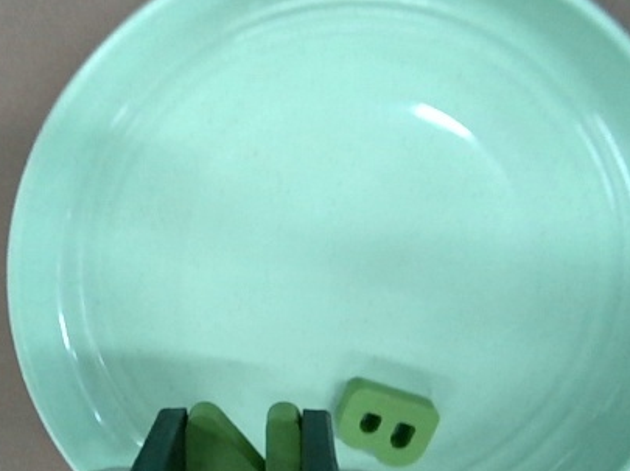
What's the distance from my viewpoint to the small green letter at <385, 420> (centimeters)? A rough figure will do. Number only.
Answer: 19
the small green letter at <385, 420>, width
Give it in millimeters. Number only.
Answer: 31
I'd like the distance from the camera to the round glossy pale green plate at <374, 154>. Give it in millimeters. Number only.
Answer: 181
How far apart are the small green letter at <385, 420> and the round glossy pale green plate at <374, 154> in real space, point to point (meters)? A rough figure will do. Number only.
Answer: 0.08
